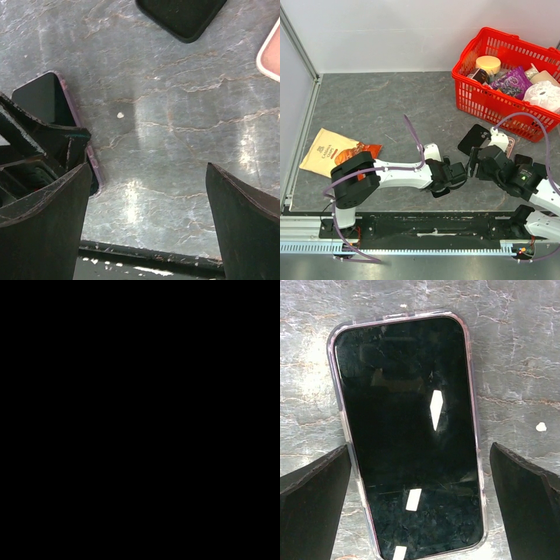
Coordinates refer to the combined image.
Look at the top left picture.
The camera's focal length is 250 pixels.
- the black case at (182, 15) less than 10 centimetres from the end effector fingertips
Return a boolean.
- false
